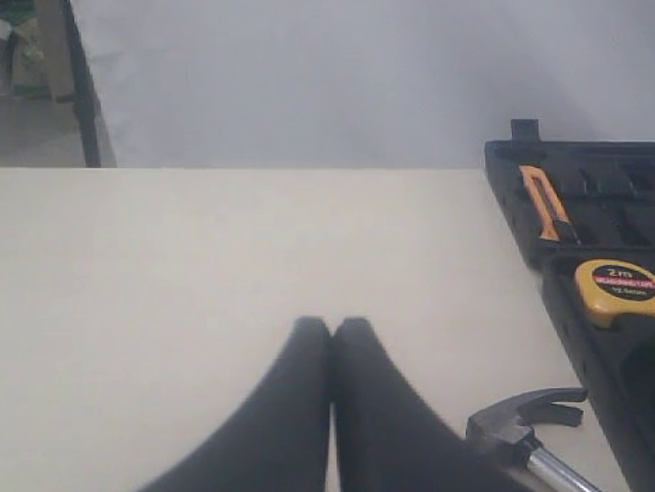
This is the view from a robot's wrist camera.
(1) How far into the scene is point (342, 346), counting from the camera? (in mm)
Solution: 105 millimeters
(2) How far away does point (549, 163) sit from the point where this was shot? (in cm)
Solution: 56 centimeters
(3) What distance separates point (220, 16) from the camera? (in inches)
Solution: 25 inches
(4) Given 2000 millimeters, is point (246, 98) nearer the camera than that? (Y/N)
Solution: Y
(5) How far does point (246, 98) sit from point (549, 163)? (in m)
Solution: 0.31 meters
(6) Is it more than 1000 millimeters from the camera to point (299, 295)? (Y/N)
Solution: N
